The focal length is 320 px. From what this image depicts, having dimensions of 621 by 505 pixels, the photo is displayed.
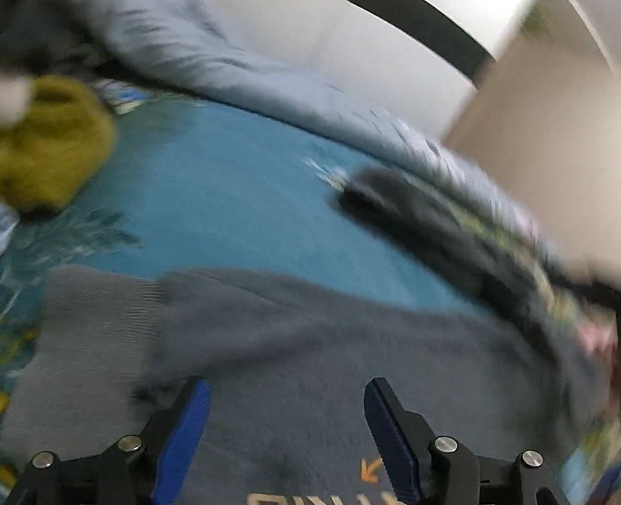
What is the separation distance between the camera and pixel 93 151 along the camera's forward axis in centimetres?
18.1

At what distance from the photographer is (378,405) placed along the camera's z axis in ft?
0.308

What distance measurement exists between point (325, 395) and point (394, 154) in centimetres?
60.6

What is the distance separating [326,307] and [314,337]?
29 mm

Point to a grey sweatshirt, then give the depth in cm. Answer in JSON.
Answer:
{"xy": [288, 363], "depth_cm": 16.1}

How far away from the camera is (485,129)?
9.664 ft

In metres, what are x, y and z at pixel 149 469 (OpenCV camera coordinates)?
(-0.039, 0.052, 0.056)

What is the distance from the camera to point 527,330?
13.09 inches

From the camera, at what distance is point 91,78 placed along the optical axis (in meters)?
0.402

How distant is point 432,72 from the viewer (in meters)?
1.668

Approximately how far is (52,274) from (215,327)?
0.095m

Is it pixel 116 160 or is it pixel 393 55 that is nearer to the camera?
pixel 116 160

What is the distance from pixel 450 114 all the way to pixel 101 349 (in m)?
2.283

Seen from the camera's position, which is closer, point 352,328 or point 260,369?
point 260,369

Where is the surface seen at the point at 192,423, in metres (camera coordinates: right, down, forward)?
(-0.036, 0.052, 0.082)

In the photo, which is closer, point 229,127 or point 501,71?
point 229,127

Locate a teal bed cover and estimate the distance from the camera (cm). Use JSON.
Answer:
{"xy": [217, 193], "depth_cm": 27.4}

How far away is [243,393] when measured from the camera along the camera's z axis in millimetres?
137

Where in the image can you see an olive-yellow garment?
[22, 157]

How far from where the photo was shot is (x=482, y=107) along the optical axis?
3.009 meters
